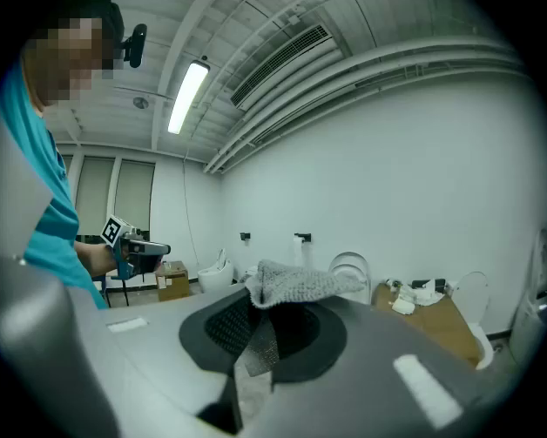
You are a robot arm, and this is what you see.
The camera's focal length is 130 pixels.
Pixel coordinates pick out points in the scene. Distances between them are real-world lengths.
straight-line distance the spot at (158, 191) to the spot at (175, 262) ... 4.8 ft.
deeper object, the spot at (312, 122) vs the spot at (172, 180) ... The spot at (172, 180).
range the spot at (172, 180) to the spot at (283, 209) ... 8.0 ft.
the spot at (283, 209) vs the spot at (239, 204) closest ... The spot at (283, 209).
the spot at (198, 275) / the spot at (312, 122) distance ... 9.8 ft.
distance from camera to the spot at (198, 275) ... 6.7 ft.
